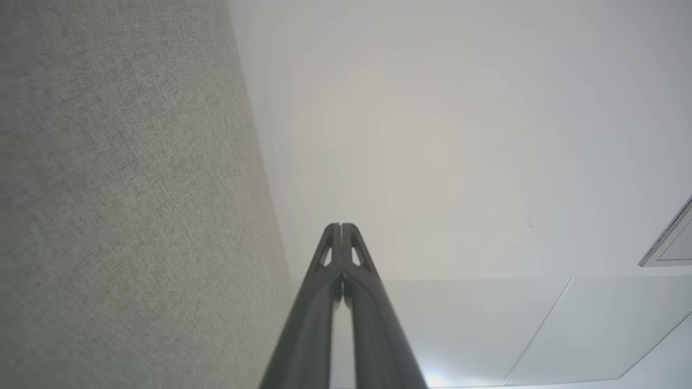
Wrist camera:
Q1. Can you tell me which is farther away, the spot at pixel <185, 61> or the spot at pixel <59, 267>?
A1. spot at pixel <185, 61>

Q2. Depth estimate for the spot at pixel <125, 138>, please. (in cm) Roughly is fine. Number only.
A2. 15

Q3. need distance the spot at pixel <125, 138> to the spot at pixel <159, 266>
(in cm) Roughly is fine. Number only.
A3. 8

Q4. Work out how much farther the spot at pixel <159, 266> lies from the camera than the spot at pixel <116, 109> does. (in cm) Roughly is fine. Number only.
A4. 3

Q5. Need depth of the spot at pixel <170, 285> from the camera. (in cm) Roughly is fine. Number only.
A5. 18

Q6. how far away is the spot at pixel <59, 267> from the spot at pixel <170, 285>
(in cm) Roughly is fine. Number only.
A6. 7

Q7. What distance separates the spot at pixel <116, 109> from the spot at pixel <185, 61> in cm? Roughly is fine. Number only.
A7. 9

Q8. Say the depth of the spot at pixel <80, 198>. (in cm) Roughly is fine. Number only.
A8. 12

